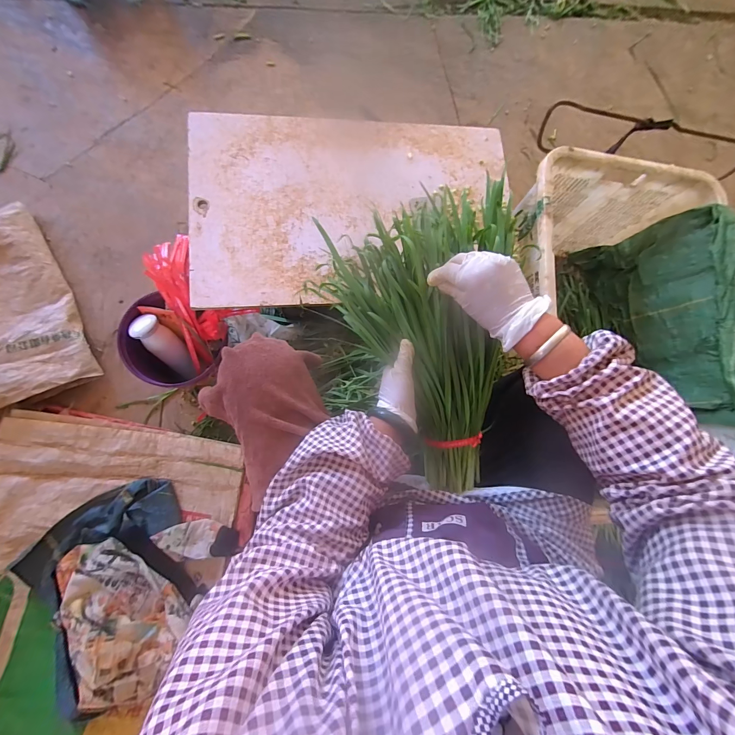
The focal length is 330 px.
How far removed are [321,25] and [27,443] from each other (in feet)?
5.09

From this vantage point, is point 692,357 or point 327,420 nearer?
point 327,420

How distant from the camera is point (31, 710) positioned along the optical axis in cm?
68.4

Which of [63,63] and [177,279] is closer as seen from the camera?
[177,279]

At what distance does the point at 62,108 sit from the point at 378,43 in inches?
40.30

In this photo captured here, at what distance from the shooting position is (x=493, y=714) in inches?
5.73

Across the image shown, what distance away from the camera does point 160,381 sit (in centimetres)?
75.3

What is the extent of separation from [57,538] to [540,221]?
4.171 feet

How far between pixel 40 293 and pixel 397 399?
1.01 metres

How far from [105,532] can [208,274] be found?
0.66 meters

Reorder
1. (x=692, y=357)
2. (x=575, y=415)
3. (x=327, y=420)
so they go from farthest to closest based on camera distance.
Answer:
(x=692, y=357)
(x=327, y=420)
(x=575, y=415)

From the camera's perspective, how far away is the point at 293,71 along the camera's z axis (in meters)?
1.09

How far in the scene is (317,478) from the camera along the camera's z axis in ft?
1.24

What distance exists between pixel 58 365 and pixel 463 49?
161.6 centimetres

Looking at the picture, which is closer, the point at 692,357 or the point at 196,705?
the point at 196,705

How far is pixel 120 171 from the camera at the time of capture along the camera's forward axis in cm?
95.5

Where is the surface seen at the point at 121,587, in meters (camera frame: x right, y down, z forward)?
(-0.517, 0.461, 0.693)

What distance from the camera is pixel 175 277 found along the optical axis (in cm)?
71.1

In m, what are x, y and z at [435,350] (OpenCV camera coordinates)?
(0.095, -0.024, 0.464)

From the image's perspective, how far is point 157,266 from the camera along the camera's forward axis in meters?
0.69

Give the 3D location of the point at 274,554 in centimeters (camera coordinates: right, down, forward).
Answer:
(-9.2, 18.7, 33.0)

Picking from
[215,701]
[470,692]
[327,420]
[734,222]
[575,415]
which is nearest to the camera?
[470,692]

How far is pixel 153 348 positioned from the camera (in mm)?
736
